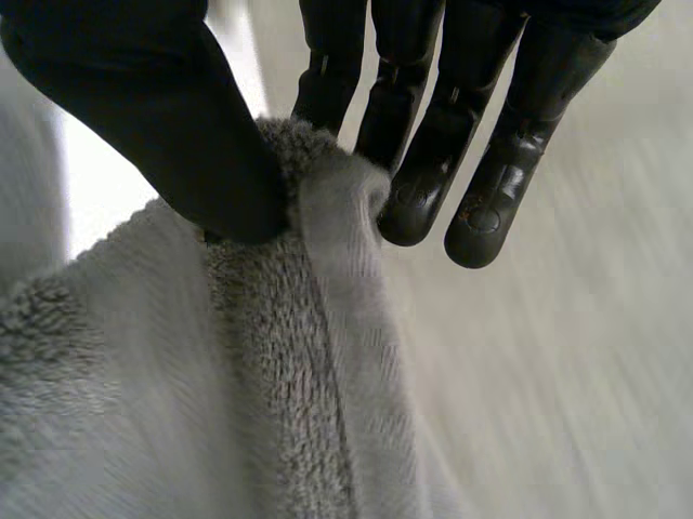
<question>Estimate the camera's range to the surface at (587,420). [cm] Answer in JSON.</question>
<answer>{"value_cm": 51}</answer>
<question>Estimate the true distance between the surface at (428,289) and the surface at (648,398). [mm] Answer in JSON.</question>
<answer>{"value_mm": 288}</answer>
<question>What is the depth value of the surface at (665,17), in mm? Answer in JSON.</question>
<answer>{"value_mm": 590}</answer>
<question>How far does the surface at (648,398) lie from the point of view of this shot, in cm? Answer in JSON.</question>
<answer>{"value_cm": 50}</answer>
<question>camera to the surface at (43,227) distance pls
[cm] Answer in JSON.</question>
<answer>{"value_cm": 26}</answer>
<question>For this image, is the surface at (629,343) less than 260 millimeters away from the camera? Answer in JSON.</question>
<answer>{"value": false}</answer>
